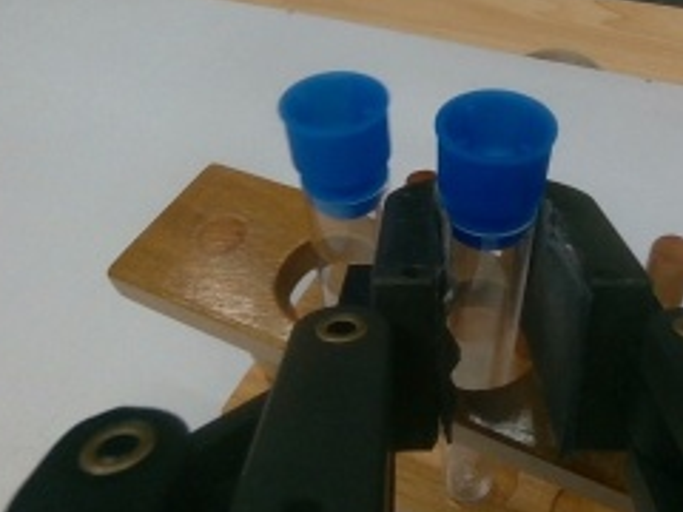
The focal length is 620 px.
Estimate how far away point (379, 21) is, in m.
0.379
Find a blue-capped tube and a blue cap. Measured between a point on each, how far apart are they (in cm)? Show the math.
Blue-capped tube: at (496, 126), depth ≈ 7.8 cm
Blue cap: at (334, 106), depth ≈ 9.1 cm
Offset across the image ≈ 2.3 cm
Depth offset = 9.1 − 7.8 = 1.3 cm
Distance = √(offset across the image² + depth offset²) = √(2.3² + 1.3²) = 2.6 cm
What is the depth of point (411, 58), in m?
0.312
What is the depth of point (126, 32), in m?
0.361
